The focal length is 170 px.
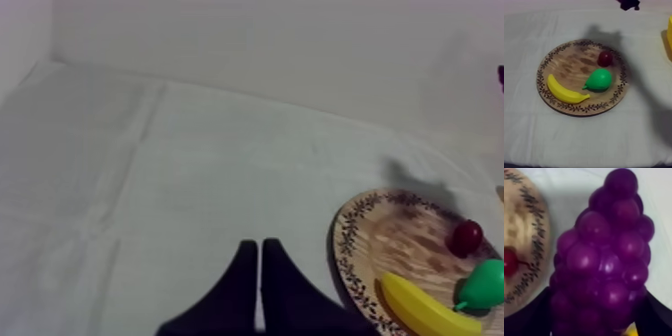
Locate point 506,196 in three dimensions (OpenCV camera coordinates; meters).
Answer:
(-0.151, -0.101, 0.285)

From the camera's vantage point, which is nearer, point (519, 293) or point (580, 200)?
point (519, 293)

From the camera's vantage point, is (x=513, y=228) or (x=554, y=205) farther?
(x=554, y=205)

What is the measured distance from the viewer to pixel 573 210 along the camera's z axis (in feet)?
1.073

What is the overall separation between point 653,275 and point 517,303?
0.300 metres

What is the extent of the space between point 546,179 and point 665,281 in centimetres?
35.9

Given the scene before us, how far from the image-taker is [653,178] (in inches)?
14.06

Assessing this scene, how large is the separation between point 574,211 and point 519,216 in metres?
0.105

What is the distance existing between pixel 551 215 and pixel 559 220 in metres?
0.019

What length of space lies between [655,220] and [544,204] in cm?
25.2

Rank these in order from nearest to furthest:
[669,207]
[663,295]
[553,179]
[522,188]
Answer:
1. [522,188]
2. [553,179]
3. [669,207]
4. [663,295]

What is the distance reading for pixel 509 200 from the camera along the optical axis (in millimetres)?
287

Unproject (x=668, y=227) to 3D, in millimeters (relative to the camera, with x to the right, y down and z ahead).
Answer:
(194, -61, 388)

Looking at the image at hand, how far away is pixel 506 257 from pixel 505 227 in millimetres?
67

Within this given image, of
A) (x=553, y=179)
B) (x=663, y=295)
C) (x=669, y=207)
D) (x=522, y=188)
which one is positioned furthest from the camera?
(x=663, y=295)

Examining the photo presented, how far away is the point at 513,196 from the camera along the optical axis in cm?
28.9

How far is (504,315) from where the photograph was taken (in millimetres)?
283

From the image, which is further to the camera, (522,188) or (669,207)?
(669,207)

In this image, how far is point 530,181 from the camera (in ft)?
0.957

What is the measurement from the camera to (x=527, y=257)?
29.8 centimetres

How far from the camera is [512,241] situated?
294 millimetres

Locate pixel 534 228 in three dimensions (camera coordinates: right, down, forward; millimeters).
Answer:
(-96, -41, 299)

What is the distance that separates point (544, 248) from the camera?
30.3 centimetres
